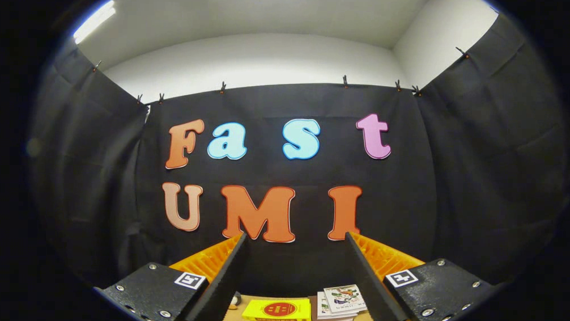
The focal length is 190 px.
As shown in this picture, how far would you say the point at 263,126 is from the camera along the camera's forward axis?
41.18 inches

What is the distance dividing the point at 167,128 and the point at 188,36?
1710mm

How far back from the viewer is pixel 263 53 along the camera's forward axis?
1.704 meters

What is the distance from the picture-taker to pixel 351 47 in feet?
5.922

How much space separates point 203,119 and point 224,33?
166.5 cm

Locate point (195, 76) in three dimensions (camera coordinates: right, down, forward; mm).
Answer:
(-964, -1008, 1609)

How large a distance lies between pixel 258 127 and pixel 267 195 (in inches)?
17.47

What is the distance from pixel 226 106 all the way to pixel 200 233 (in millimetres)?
923

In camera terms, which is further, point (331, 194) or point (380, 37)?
point (380, 37)

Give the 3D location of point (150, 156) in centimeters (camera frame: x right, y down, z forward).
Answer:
(-100.2, -2.8, 111.7)

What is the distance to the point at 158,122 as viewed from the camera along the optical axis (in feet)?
3.923

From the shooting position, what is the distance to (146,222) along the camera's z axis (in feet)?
3.261

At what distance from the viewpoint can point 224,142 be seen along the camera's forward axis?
1.052 meters

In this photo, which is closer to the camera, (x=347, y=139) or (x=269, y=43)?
(x=347, y=139)

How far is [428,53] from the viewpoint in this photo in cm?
129.5

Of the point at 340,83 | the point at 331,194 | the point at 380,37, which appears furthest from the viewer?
the point at 380,37

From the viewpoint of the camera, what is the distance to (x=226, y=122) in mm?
1095
